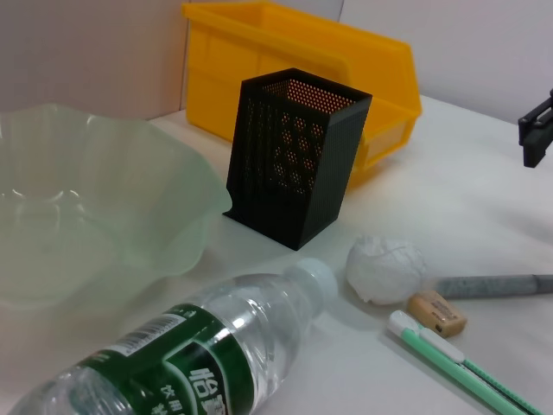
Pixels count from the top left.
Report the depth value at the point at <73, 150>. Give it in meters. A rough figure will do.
Roughly 0.40 m from the viewpoint.
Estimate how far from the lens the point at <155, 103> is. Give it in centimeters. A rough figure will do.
Around 56 cm.
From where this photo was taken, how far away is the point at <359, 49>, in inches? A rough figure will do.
22 in.
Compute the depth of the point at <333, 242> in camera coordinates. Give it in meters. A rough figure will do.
I'd estimate 0.41 m.
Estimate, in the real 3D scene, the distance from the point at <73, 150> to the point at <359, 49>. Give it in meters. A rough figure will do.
It comes to 0.31 m.
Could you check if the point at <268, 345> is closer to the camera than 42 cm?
yes
